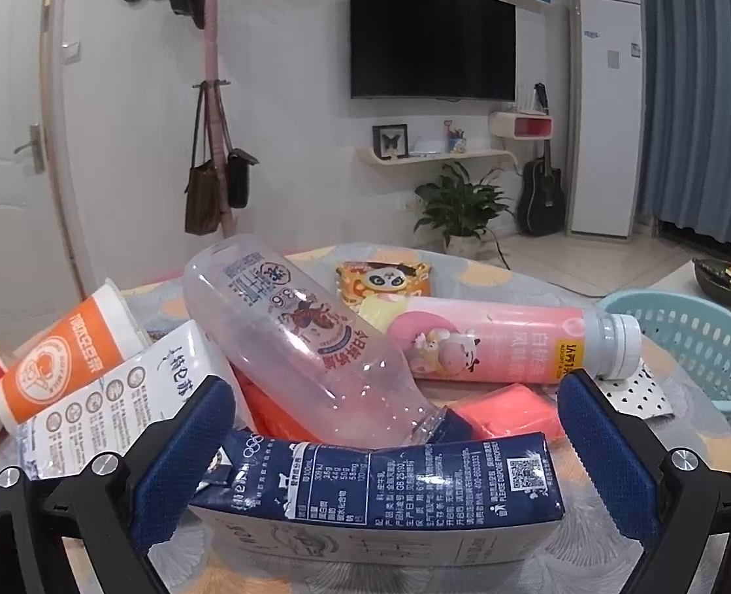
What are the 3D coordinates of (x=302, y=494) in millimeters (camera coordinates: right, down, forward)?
(-21, 65, 120)

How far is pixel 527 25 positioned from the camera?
6.336 ft

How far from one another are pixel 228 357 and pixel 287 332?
38mm

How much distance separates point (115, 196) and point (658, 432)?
1.75 m

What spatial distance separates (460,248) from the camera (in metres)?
2.03

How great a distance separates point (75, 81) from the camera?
1.10 meters

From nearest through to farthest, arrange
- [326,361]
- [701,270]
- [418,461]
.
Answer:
[418,461] → [326,361] → [701,270]

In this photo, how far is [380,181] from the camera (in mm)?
1921

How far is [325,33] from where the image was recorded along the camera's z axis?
4.903 feet

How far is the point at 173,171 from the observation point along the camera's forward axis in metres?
1.45

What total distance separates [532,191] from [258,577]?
259.7 cm

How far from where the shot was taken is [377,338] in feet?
0.61

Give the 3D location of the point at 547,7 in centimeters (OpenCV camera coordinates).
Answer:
(116.3, -189.1, 192.8)

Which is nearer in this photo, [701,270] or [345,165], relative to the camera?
[701,270]

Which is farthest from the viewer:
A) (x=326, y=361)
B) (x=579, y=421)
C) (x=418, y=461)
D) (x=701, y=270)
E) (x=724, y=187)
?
(x=724, y=187)

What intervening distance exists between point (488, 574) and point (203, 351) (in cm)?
15.4

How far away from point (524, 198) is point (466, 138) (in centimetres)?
62.2

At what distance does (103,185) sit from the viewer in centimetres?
133.2

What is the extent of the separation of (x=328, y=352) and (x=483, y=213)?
1.92 m

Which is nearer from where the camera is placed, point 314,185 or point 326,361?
point 326,361

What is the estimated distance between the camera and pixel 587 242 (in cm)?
233.2

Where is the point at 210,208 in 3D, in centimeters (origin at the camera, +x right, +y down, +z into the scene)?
(-55.3, -30.4, 132.6)

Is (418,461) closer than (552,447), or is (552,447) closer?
(418,461)
